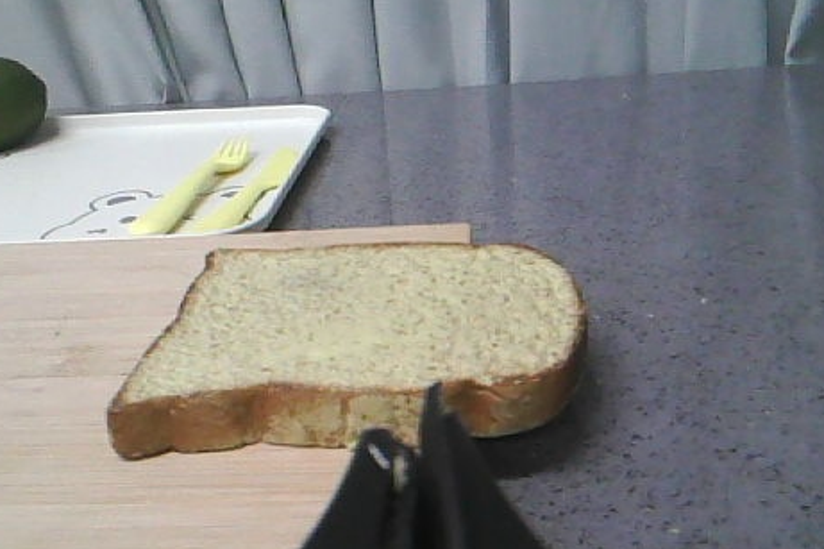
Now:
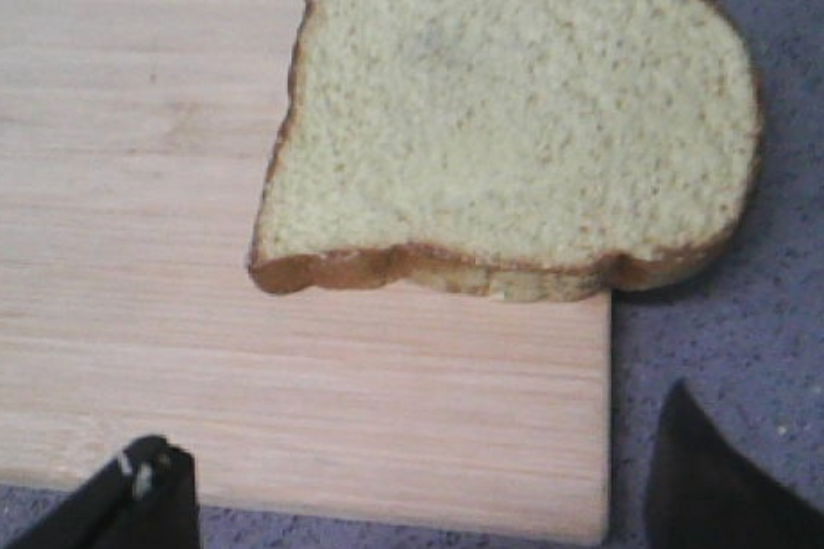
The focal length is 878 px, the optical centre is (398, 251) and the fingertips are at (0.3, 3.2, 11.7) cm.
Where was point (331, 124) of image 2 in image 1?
[213, 323]
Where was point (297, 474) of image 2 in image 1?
out of view
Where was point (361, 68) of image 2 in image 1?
[247, 294]
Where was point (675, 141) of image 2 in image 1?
[512, 319]
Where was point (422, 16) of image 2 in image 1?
[304, 267]
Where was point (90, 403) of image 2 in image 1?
out of view
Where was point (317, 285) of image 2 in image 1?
[177, 448]
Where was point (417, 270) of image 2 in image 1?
[276, 418]
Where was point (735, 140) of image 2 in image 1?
[562, 318]
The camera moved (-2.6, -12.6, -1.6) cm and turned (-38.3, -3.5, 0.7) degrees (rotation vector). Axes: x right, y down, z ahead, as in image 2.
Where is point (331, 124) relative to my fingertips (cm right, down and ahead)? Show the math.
Match in image 1: (213, 323)
Lens distortion: small
Corrected for the turn = (213, 323) rotated by (38.3, 3.5, -0.7) degrees = (237, -327)
Disparity in y = -327 − 124 = -451 px
Pixels from centre = -327 − 251 = -578 px
Depth = (focal length × move down − pixels from centre × move ahead) / disparity = (878 × (-12.6) − (-578) × (-1.6)) / (-451) = (-11062.8 − 924.8) / (-451) = -11987.6 / (-451) = 26.6 cm
Right of the camera = (x − centre x) × depth / focal length = (331 − 398) × 26.6 / 878 = -2.0 cm
Down from the camera = (y − centre y) × depth / focal length = (124 − 251) × 26.6 / 878 = -3.8 cm
Offset = (right, down, depth) − fingertips = (-2.0, -3.8, 26.6) − (0.3, 3.2, 11.7) = (-2.3, -7.0, 14.9) cm
Between the fingers? no
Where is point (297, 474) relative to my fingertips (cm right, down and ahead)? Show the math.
Match in image 1: out of view, so can't triangulate
Depth by eye ≈ 23.6 cm
Right of the camera = (x − centre x) × depth / focal length = (297 − 398) × 23.6 / 878 = -2.7 cm
Down from the camera = (y − centre y) × depth / focal length = (474 − 251) × 23.6 / 878 = 6.0 cm
Offset = (right, down, depth) − fingertips = (-2.7, 6.0, 23.6) − (0.3, 3.2, 11.7) = (-3.0, 2.8, 11.9) cm
Between the fingers? no
